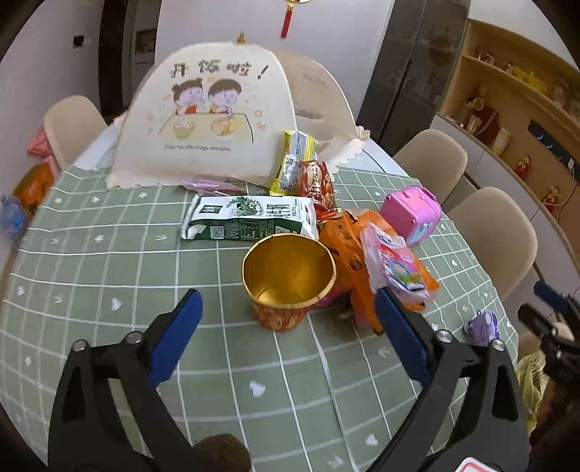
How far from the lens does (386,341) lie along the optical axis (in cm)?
22.1

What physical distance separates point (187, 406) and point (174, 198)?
283mm

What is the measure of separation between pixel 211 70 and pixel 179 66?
0.068 m

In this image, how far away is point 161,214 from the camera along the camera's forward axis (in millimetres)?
282

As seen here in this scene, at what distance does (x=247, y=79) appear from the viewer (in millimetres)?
304

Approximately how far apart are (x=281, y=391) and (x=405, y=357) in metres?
0.144

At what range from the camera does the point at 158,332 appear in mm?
73

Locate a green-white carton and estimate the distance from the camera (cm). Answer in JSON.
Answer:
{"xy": [248, 217], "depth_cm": 25.8}

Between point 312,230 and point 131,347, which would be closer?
point 131,347

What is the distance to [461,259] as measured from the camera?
35.8cm

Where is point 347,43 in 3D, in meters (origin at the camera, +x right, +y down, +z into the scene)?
(0.488, -1.542, 1.297)

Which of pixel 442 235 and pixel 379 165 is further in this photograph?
pixel 379 165

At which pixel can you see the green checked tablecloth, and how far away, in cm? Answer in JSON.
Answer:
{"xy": [108, 275], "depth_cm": 19.9}

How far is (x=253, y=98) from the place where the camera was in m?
0.311

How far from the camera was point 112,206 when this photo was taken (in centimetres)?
27.1

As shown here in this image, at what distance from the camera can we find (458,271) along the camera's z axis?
331 mm

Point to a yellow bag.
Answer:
(529, 378)

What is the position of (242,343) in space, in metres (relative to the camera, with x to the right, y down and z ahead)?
(-0.044, 0.110, 0.195)

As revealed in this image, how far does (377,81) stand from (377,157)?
1.453m

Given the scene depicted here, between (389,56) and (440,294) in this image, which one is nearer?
(440,294)

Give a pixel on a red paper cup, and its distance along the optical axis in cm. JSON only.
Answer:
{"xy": [288, 279], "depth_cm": 22.5}
